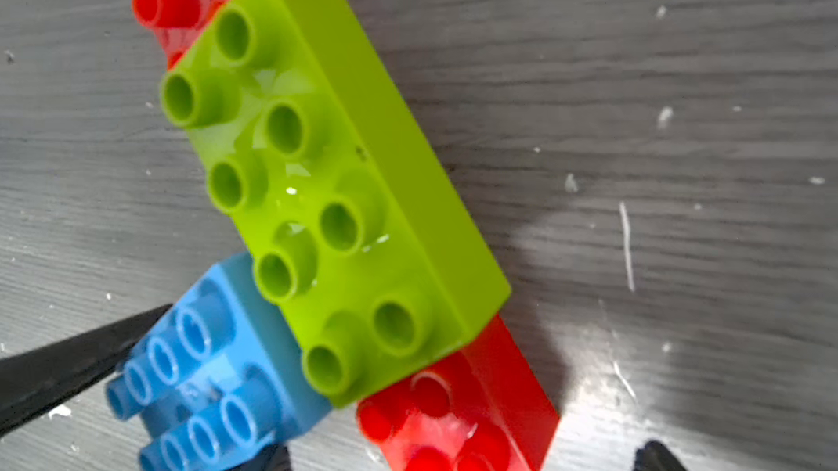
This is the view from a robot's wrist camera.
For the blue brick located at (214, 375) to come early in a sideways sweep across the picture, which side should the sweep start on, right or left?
left
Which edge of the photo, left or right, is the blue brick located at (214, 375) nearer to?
left
